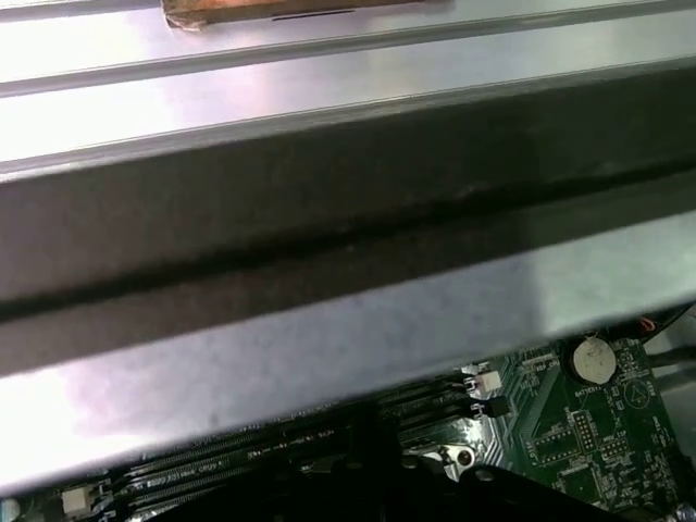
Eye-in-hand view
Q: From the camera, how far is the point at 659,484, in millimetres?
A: The camera is 184 millimetres from the point at 659,484.
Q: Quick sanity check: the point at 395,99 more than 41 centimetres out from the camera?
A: no
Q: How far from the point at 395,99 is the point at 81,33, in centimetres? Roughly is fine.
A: It's about 16 centimetres.
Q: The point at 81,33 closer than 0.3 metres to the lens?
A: yes
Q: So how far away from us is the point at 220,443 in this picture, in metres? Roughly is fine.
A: The depth is 0.16 metres.
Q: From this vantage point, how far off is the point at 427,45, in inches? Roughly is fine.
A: Somewhere near 9 inches.
